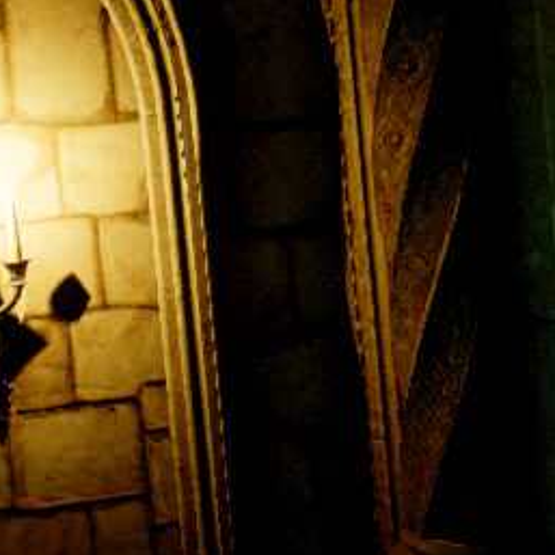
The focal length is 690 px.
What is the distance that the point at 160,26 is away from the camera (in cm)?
289

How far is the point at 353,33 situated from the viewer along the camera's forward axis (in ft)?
9.56

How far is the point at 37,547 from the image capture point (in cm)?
325

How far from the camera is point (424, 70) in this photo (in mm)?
2621

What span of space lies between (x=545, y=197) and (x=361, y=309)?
2.95 feet

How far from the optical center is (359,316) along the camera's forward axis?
307 centimetres

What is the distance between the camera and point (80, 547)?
3.27 m

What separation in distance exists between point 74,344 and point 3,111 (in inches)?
44.4

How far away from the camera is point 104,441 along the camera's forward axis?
324cm

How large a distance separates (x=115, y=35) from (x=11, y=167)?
776 mm

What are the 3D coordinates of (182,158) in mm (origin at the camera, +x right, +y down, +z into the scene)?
(-423, -529, 2975)

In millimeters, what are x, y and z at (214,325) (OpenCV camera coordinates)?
(-278, 193, 2974)

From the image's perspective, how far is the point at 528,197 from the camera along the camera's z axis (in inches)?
99.6

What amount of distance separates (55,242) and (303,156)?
1.21m

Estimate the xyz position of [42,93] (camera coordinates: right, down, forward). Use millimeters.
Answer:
(-1094, -857, 3083)

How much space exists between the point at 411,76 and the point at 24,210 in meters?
1.81

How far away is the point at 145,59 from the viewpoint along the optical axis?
9.95 ft
